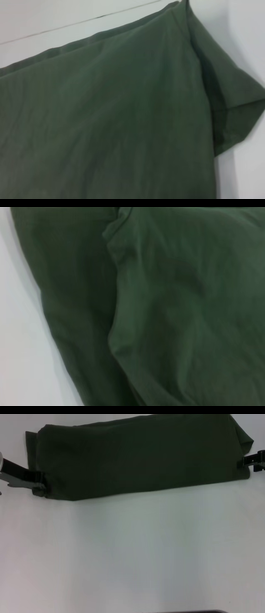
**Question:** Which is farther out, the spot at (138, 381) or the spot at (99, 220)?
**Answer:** the spot at (99, 220)

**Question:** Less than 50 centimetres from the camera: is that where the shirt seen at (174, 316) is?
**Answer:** yes

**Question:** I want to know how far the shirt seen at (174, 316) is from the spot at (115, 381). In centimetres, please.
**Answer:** around 6.7 centimetres

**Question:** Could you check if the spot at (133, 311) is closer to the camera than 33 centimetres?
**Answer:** yes

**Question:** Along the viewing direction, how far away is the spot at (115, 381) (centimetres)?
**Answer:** around 20.3 centimetres

